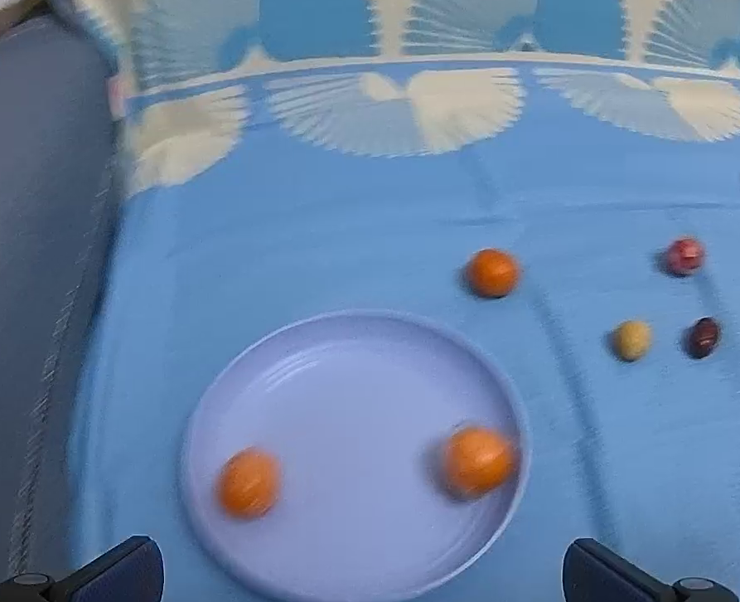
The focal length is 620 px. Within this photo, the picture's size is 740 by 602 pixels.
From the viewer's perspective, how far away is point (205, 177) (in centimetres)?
59.5

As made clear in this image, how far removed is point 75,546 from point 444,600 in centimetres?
21.7

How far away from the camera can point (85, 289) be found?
1.514 feet

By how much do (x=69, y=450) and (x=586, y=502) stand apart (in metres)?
0.331

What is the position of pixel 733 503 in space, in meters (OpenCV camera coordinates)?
(0.225, 0.116, 0.315)

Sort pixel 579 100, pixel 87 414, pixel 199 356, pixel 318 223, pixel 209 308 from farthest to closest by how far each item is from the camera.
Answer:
1. pixel 579 100
2. pixel 318 223
3. pixel 209 308
4. pixel 199 356
5. pixel 87 414

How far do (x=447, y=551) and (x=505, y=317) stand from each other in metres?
0.187

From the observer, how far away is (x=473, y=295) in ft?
1.503

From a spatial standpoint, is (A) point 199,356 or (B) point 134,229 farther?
(B) point 134,229

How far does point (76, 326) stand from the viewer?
434mm

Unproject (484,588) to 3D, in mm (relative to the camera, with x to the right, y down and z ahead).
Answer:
(62, 152, 299)

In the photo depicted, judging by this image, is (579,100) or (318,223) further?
(579,100)

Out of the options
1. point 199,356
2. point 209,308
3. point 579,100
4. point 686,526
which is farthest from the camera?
point 579,100

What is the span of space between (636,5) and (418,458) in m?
0.622

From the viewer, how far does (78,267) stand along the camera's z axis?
0.458m

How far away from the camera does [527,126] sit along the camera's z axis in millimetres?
610

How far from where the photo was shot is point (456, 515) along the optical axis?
327 mm

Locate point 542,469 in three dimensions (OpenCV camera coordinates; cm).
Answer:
(10.4, 9.9, 34.8)

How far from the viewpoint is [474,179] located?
0.554 meters

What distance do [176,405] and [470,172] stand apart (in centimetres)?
33.5

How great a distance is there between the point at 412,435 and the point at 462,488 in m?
0.053

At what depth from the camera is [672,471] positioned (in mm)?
336

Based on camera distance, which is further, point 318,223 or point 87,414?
point 318,223
